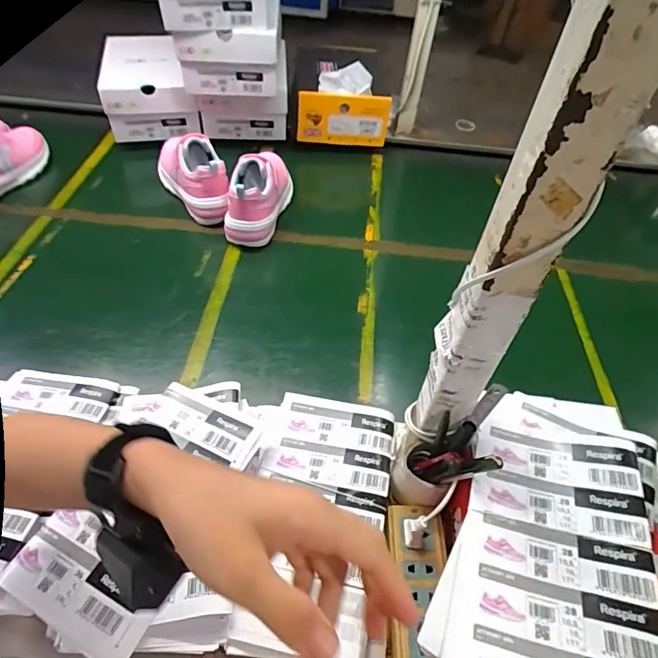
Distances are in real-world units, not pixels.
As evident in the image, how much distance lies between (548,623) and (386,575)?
0.606ft

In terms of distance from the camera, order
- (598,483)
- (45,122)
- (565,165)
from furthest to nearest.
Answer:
(45,122)
(598,483)
(565,165)

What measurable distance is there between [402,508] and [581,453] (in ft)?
0.58

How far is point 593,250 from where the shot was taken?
136.2 centimetres

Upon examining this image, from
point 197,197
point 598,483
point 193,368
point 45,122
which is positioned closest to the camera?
point 598,483

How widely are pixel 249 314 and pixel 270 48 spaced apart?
1.663ft

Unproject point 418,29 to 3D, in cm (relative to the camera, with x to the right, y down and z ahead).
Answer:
(18.2, -61.3, 91.4)

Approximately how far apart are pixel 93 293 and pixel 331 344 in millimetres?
412

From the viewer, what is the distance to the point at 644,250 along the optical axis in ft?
4.30

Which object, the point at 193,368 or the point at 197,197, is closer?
the point at 193,368

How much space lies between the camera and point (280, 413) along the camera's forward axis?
524mm

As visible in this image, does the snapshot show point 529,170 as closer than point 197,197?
Yes

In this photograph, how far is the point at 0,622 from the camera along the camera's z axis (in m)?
0.39

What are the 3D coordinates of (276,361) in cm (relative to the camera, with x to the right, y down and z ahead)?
(-7.5, 4.8, 64.7)

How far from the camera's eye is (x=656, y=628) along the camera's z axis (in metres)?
0.31

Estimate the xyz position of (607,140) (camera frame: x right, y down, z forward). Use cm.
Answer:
(14.2, -9.6, 22.7)

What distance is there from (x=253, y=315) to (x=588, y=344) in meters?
0.52

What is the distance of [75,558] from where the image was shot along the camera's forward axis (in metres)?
0.40

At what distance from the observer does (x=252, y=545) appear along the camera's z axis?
21.0 cm

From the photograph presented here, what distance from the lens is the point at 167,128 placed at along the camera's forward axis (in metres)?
0.97

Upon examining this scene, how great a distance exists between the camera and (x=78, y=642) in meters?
0.37

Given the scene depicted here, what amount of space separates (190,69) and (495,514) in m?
0.92

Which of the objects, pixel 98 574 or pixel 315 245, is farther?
pixel 315 245
